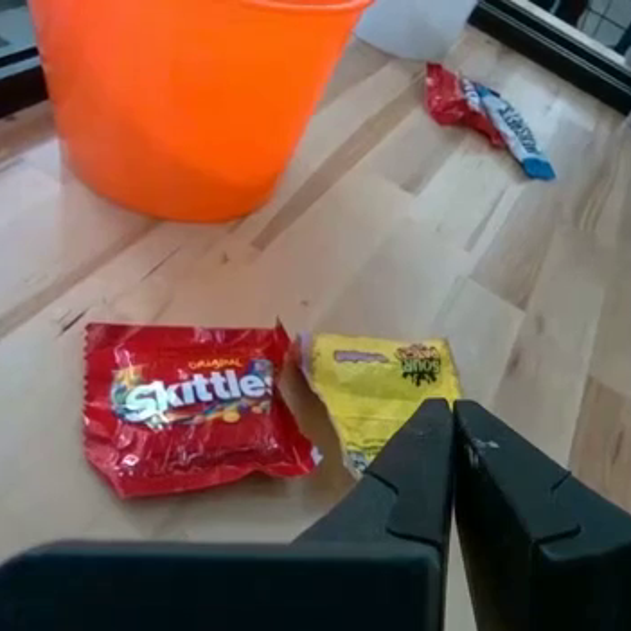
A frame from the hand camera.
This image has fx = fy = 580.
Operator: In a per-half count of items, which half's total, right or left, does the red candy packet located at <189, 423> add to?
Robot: left
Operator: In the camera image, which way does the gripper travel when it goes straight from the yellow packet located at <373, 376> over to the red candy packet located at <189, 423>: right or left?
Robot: left
